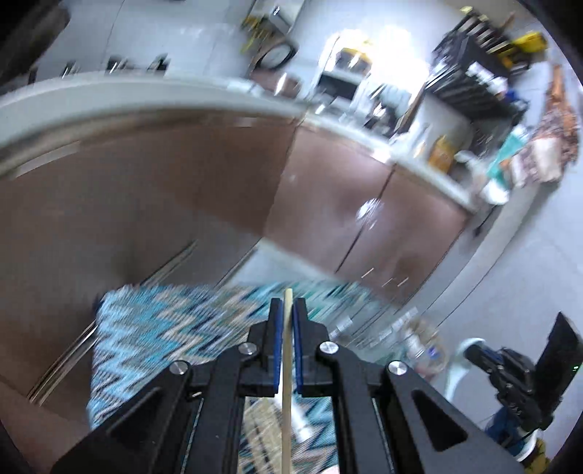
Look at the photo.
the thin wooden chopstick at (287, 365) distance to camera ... 4.2 inches
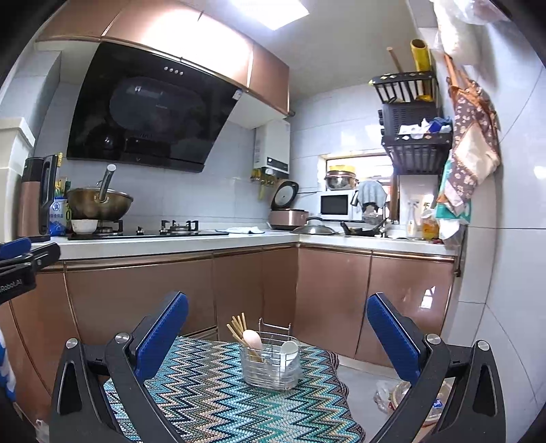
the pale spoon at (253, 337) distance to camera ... 17.7 inches
